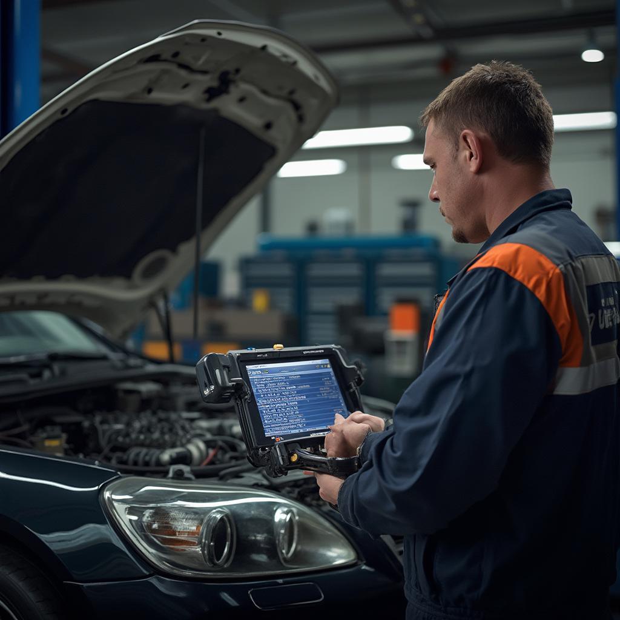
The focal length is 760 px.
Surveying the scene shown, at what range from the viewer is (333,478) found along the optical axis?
1265 millimetres

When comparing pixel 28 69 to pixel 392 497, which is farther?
pixel 28 69

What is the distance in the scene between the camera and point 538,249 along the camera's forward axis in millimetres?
1048

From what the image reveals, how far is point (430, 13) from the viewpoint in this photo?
870 cm

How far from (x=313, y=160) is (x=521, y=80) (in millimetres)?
12895

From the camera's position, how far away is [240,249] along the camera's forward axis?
617 inches

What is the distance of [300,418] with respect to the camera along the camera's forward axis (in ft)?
4.83

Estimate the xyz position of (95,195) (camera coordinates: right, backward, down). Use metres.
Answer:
(-0.71, -2.52, -0.38)

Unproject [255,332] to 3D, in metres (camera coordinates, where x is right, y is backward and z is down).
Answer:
(-0.52, -7.27, 0.21)

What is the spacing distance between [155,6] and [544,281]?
8.26 meters

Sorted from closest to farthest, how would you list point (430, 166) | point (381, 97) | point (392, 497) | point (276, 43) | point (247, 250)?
point (392, 497)
point (430, 166)
point (276, 43)
point (381, 97)
point (247, 250)

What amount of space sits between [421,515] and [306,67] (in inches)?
67.2

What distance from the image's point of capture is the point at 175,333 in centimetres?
758

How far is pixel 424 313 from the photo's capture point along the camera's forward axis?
21.1 feet

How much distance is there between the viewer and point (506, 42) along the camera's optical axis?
1001cm

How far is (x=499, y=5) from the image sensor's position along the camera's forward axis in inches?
332

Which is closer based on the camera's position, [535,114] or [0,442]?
[535,114]

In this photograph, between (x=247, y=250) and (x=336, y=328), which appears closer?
(x=336, y=328)

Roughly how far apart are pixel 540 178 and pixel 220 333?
6.30 m

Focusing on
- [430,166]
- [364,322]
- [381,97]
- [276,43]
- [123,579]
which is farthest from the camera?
[381,97]

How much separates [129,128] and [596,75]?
34.7 feet

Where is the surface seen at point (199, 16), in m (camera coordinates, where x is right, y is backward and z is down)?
(-1.28, -8.79, -3.39)

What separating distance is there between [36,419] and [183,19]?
7.62 meters
